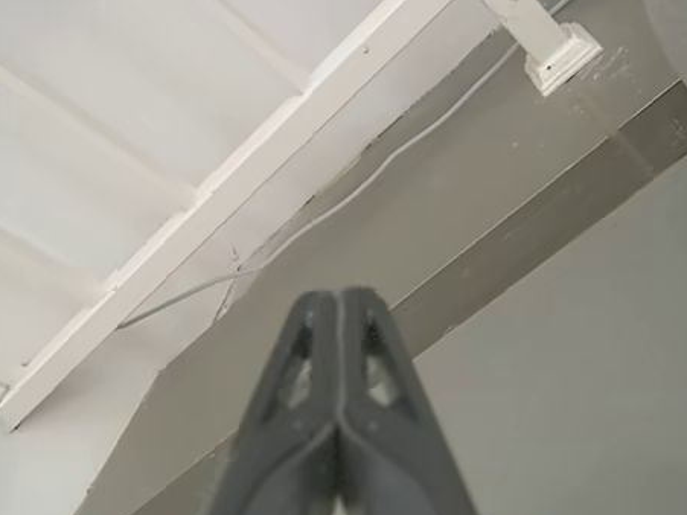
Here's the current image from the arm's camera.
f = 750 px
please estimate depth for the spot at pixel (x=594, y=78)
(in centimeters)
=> 72.9 centimeters.
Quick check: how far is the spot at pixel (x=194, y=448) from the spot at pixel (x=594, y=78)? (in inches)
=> 24.6 inches.
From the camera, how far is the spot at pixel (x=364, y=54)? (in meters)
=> 0.737 meters.
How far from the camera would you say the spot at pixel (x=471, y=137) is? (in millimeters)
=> 834 millimeters.
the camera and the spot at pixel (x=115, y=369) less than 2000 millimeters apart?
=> Yep.
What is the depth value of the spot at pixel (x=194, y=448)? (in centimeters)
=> 91.7 centimeters.
